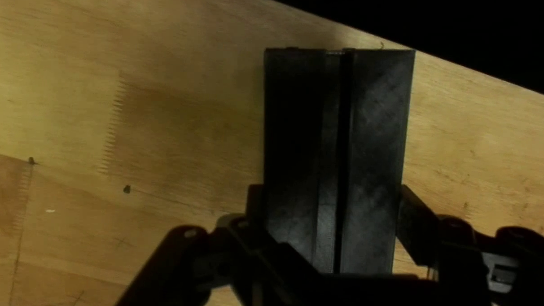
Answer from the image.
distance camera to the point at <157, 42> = 0.212 metres
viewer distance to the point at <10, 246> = 0.233 metres
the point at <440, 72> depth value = 0.228 metres
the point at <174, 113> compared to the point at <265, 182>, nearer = the point at <265, 182>
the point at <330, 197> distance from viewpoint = 0.158 metres
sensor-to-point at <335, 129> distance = 0.151 metres
